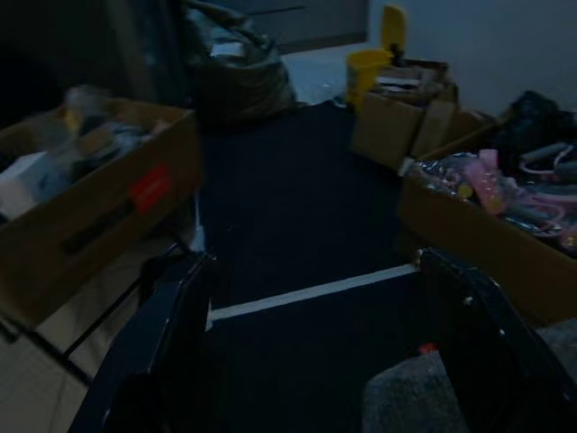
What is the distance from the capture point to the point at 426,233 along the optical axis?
0.967 meters

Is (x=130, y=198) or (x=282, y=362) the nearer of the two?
(x=130, y=198)

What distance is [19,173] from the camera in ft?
1.842

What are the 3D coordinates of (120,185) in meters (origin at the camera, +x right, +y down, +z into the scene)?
(-0.300, -0.055, 0.651)

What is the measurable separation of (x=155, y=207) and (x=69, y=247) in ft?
0.583

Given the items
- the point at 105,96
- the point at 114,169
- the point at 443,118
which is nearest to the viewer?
the point at 114,169

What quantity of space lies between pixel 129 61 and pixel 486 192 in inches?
36.30

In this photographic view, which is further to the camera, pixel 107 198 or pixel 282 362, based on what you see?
pixel 282 362

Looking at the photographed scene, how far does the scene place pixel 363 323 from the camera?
37.94 inches

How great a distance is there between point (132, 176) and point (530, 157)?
0.899 metres

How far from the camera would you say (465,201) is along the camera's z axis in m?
0.838

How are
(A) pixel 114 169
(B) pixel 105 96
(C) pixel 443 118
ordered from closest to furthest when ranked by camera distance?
(A) pixel 114 169 < (B) pixel 105 96 < (C) pixel 443 118

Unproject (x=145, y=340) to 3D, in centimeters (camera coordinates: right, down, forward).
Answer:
(-2.8, 2.4, 7.0)

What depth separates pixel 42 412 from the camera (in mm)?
838

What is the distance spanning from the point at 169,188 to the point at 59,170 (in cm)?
19.7

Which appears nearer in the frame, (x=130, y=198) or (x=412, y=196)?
(x=130, y=198)

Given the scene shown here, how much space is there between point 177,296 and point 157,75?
1.147m

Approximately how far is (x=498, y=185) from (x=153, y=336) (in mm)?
908

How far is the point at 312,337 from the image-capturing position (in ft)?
3.089

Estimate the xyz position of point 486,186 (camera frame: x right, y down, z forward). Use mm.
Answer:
(432, -67, 816)

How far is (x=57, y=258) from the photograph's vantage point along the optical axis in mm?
590

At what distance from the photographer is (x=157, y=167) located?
0.717 meters

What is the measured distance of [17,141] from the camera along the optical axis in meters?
0.766
